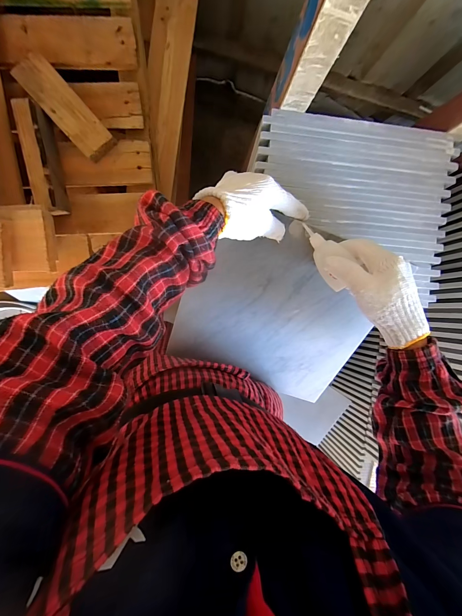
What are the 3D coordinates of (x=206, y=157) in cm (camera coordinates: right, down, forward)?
(-11.4, -68.7, 121.4)

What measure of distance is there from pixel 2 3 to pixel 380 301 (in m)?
0.790

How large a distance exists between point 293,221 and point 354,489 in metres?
0.296

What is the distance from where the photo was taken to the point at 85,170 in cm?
51.4

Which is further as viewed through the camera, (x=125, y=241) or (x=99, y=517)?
(x=125, y=241)

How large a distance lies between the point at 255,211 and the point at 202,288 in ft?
0.515

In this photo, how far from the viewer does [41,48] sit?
471 millimetres

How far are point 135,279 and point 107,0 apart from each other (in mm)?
612

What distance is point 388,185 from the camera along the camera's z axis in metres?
0.423

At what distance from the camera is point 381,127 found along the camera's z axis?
0.404 m

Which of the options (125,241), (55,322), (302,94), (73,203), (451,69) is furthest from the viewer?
(451,69)

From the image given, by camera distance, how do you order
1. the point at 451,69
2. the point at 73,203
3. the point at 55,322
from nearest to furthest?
the point at 55,322 < the point at 73,203 < the point at 451,69

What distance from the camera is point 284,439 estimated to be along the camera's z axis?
0.737 feet

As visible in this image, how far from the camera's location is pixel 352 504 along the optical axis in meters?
0.187

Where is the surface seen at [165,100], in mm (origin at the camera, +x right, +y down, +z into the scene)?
(-147, -465, 596)

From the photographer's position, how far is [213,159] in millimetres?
1219

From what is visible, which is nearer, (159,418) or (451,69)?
(159,418)

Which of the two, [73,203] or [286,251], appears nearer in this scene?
[286,251]

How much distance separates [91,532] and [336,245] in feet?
1.162

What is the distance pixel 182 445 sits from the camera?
0.179 metres

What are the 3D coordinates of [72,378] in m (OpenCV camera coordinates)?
(-0.106, 0.047, 0.178)

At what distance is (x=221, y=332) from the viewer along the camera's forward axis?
455 mm

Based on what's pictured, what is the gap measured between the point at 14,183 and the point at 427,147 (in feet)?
2.250
